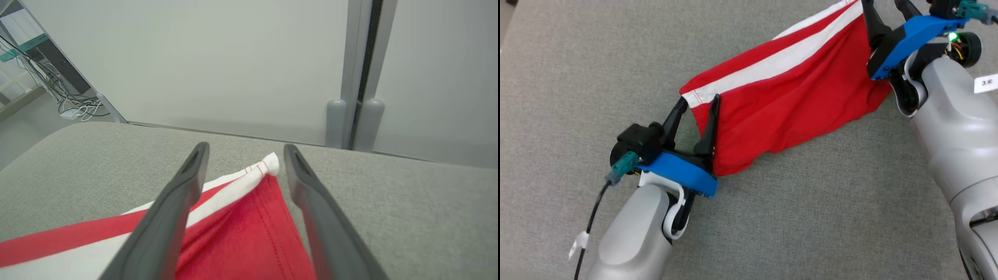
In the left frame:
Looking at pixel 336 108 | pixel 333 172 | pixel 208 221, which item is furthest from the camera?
pixel 336 108

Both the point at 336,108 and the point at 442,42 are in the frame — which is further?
the point at 336,108

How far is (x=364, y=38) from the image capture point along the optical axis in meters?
0.327

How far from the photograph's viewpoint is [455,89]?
322mm

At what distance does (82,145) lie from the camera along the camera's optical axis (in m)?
0.326

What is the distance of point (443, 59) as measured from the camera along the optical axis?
29.8cm

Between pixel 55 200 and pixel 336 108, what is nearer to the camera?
pixel 55 200

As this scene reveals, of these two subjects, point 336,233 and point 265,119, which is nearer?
point 336,233

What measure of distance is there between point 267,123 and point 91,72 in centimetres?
73.7

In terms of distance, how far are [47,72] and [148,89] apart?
4.760 feet

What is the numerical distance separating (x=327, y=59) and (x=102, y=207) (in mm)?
423

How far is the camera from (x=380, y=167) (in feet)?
0.580

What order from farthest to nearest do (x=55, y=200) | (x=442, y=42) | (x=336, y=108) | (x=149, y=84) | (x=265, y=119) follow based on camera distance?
1. (x=149, y=84)
2. (x=265, y=119)
3. (x=336, y=108)
4. (x=442, y=42)
5. (x=55, y=200)

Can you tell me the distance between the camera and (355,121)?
1.470ft

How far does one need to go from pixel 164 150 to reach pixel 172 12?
34.6 centimetres

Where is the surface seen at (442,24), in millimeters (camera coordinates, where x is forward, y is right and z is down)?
(269, 291, -169)

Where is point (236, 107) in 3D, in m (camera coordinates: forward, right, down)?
(0.564, -0.034, -0.087)

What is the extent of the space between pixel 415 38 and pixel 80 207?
0.528 m

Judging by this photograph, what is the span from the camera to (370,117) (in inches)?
16.51

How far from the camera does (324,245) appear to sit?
0.203 ft

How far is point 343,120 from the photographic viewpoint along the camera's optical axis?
447mm

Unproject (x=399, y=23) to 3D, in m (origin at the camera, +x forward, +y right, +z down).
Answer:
(0.291, 0.238, -0.179)

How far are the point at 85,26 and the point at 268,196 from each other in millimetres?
772
